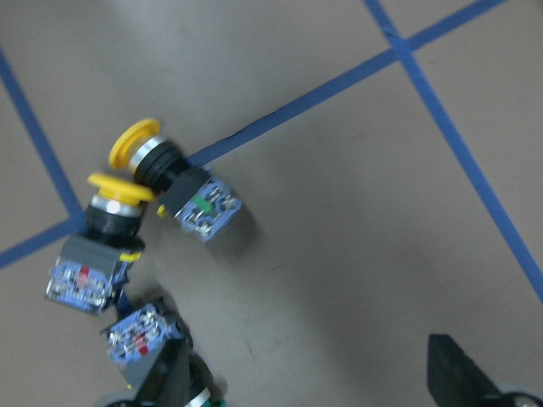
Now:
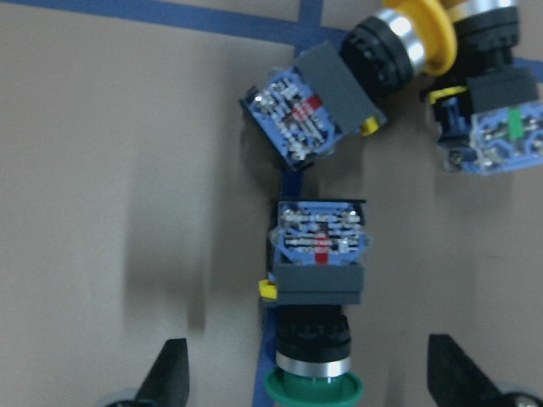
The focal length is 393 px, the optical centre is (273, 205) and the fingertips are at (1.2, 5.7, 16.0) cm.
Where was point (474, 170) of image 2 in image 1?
[206, 239]
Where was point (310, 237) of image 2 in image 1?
[130, 343]
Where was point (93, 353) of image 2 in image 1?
out of view
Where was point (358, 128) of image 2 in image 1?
[122, 264]
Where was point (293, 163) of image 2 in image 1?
[96, 308]
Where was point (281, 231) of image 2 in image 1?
[110, 351]
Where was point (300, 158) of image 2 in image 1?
[98, 303]
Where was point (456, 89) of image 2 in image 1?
[161, 206]
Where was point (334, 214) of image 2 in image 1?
[135, 322]
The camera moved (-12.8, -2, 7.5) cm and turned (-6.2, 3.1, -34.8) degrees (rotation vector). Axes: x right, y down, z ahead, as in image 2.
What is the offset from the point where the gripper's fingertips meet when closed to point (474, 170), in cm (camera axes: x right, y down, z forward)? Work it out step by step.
In image 1: (206, 239)
Lens distortion: small
Corrected for the turn = (206, 239) rotated by (6.2, -3.1, 34.8) degrees = (190, 148)
Disparity in x = 190 - 474 = -284 px
Pixels from centre = 190 - 273 = -83 px
Depth = (focal length * move right - pixels from centre * move ahead) / disparity = (393 * (-12.8) - (-83) * 7.5) / (-284) = (-5030.4 - (-622.5)) / (-284) = -4407.9 / (-284) = 15.5 cm
Right of the camera = (x - centre x) * depth / focal length = (474 - 273) * 15.5 / 393 = 7.9 cm
Down from the camera = (y - centre y) * depth / focal length = (170 - 205) * 15.5 / 393 = -1.4 cm
From the fingertips = (right, down, depth) - fingertips = (7.9, -1.4, 15.5) - (1.2, 5.7, 16.0) = (6.7, -7.1, -0.5) cm
Between the fingers? no
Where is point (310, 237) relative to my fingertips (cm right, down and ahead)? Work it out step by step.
In image 1: (130, 343)
Lens distortion: small
Corrected for the turn = (130, 343) rotated by (6.2, -3.1, 34.8) degrees = (68, 190)
Disparity in x = 68 - 310 = -242 px
Pixels from centre = 68 - 273 = -205 px
Depth = (focal length * move right - pixels from centre * move ahead) / disparity = (393 * (-12.8) - (-205) * 7.5) / (-242) = (-5030.4 - (-1537.5)) / (-242) = -3492.9 / (-242) = 14.4 cm
Right of the camera = (x - centre x) * depth / focal length = (310 - 273) * 14.4 / 393 = 1.4 cm
Down from the camera = (y - centre y) * depth / focal length = (237 - 205) * 14.4 / 393 = 1.2 cm
From the fingertips = (right, down, depth) - fingertips = (1.4, 1.2, 14.4) - (1.2, 5.7, 16.0) = (0.2, -4.5, -1.6) cm
Between the fingers? no
